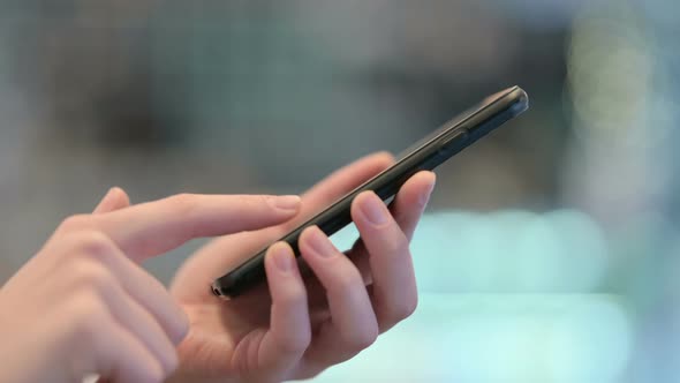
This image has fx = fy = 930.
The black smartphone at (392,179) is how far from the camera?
36.5 cm
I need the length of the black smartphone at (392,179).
14.3 cm
